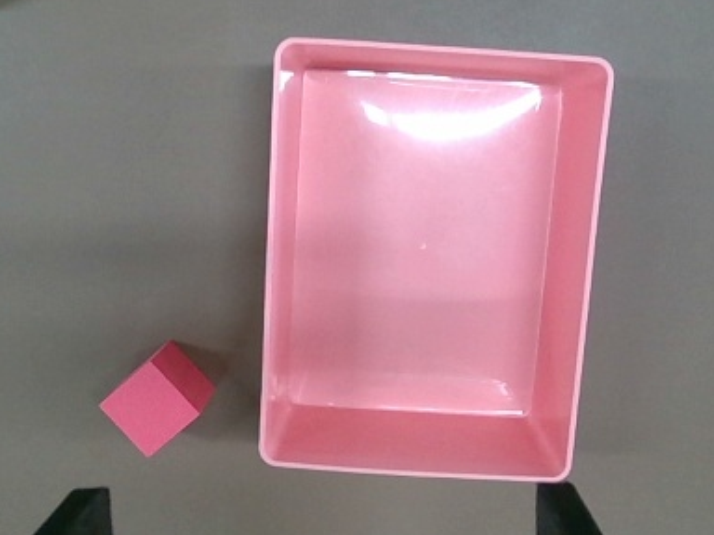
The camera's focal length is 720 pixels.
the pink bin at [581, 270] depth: 21 inches
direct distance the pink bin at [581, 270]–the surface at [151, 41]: 16 inches
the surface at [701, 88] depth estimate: 23 inches
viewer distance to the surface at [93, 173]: 24 inches
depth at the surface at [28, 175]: 24 inches
